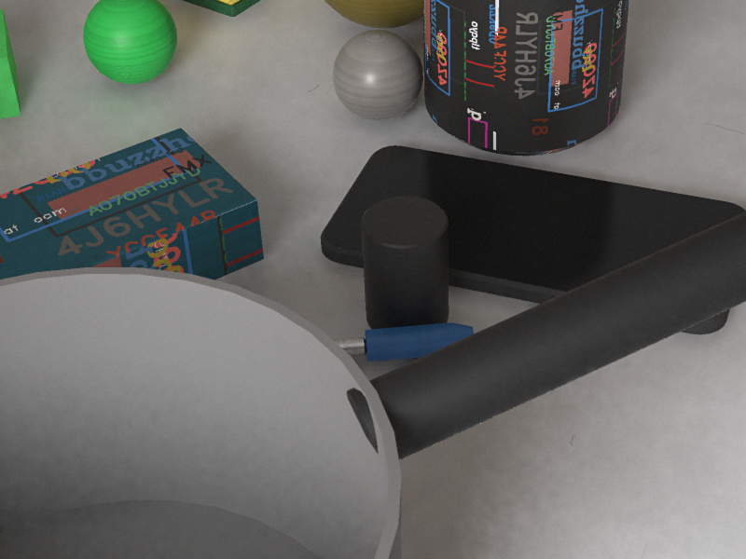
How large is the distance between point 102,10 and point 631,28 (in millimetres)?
251

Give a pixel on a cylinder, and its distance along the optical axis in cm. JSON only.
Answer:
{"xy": [406, 263], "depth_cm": 48.6}

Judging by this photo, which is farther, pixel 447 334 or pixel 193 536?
pixel 447 334

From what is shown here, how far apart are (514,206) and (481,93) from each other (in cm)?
5.3

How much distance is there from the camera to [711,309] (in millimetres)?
367

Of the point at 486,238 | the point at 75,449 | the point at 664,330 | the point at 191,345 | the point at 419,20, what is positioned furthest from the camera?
the point at 419,20

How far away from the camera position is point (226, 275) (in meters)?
0.55

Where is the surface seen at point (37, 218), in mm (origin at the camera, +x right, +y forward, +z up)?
(-126, 528, 23)

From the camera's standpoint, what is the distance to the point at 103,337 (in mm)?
410

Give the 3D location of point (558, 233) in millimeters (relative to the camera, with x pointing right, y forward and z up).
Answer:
(71, 544, 18)

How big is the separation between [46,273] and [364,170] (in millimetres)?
210

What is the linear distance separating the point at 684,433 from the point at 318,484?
13.5cm

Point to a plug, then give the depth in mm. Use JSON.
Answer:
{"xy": [405, 341], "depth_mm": 496}

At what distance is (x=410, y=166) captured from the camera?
583mm

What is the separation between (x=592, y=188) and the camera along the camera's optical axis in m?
0.57

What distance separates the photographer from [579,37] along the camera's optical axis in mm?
562

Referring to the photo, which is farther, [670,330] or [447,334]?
[447,334]

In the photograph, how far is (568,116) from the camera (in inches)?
22.98

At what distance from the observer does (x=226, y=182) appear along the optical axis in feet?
1.78
